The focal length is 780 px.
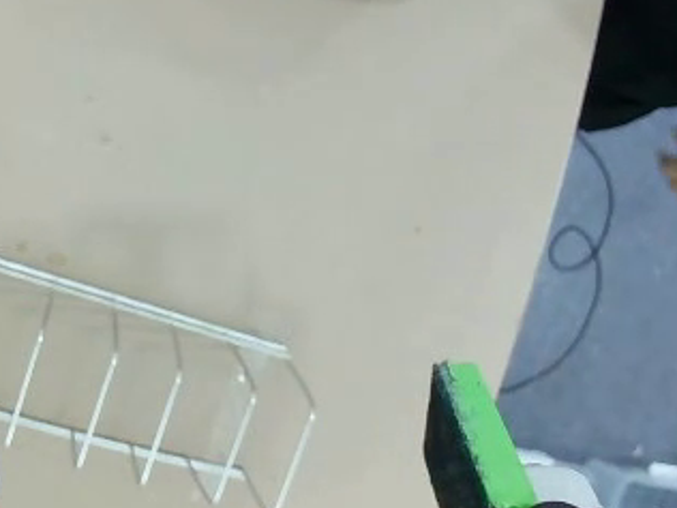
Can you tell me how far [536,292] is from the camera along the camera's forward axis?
1.520 m

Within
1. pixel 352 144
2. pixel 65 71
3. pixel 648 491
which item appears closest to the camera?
pixel 65 71

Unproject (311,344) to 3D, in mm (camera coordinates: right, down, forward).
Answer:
(-16, 57, 490)

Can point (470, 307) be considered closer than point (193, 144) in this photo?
No

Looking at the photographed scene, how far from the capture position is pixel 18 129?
0.436 metres

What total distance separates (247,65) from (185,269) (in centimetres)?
13.1

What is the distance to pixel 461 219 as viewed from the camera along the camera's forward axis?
20.12 inches

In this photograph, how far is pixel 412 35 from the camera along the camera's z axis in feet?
1.625

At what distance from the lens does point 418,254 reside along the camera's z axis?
19.85 inches

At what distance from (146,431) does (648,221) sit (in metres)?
1.382

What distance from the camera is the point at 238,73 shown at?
0.468m

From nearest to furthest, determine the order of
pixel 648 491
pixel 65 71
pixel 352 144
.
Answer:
1. pixel 65 71
2. pixel 352 144
3. pixel 648 491

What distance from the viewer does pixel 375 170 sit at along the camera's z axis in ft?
1.620

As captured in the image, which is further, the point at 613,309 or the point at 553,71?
the point at 613,309

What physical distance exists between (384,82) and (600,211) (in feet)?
3.870

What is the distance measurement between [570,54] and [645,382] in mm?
1272

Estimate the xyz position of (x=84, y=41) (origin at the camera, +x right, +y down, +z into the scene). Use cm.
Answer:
(-15.2, -12.9, 44.3)

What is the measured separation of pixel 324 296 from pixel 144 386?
0.126 metres

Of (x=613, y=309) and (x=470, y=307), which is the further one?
(x=613, y=309)

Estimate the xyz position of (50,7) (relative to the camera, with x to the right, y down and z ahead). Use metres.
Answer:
(-0.174, -0.151, 0.436)

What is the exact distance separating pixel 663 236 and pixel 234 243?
1.369m

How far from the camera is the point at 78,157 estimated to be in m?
0.446

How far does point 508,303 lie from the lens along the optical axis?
0.524 m
